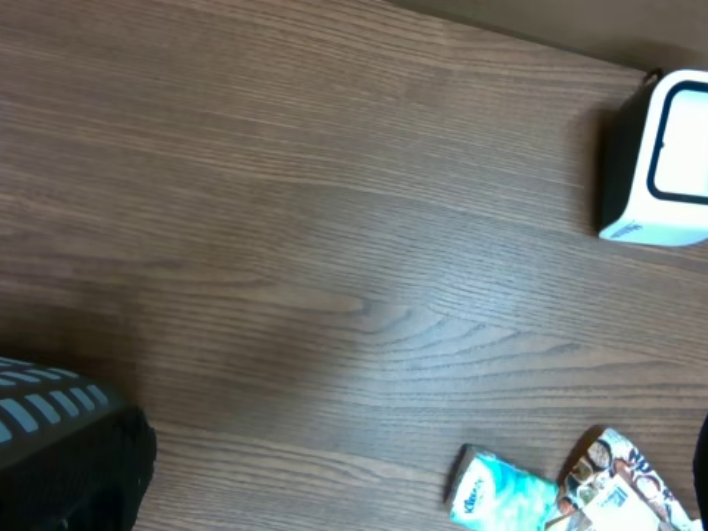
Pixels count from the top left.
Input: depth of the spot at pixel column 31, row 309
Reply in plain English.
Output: About 38.7 centimetres.
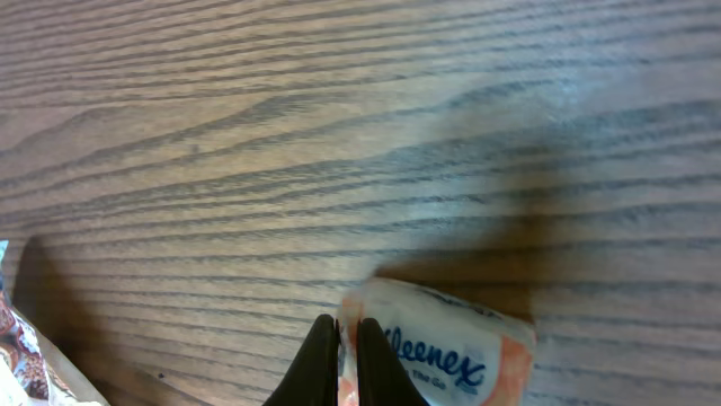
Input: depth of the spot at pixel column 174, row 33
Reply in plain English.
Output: About 14.5 centimetres.
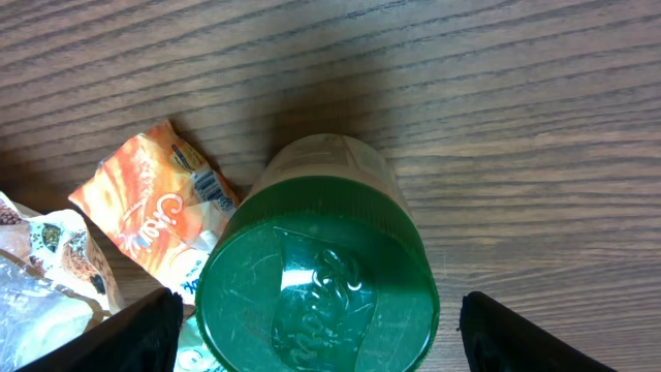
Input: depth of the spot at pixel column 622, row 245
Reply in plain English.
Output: About 17.0 centimetres.
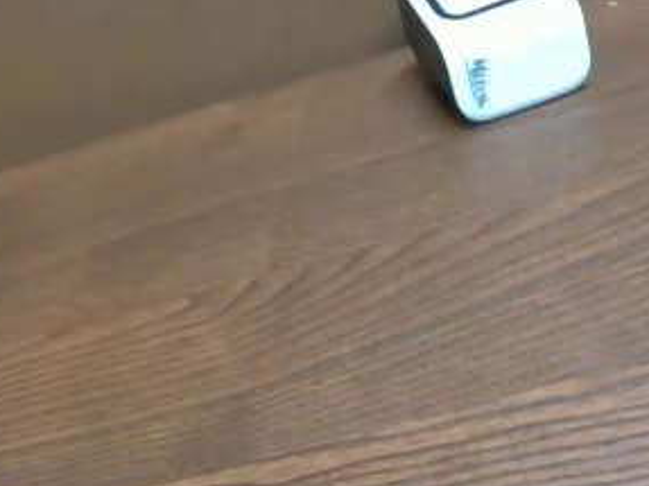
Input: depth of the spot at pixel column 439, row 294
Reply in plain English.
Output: About 35.4 centimetres.
